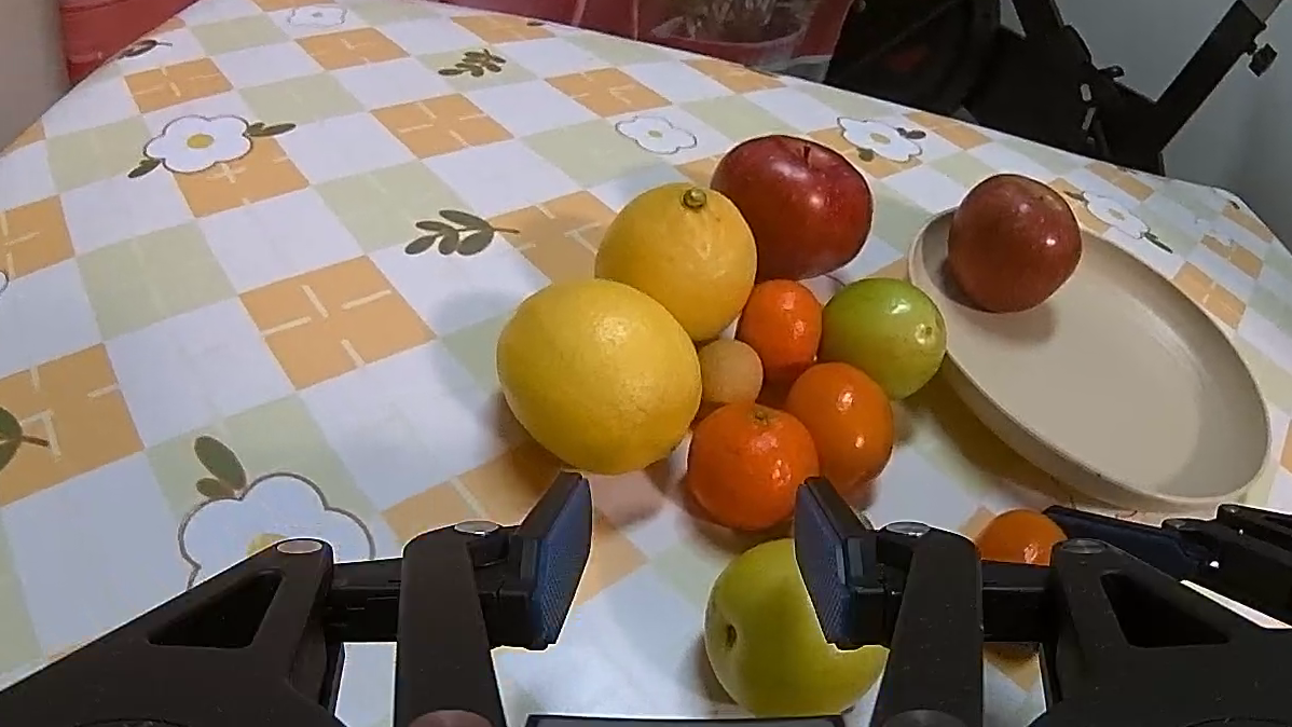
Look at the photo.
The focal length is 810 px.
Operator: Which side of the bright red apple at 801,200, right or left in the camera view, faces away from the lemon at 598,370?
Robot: Right
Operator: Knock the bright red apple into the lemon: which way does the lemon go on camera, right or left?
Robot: Left
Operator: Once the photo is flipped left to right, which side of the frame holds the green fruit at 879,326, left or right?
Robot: Left
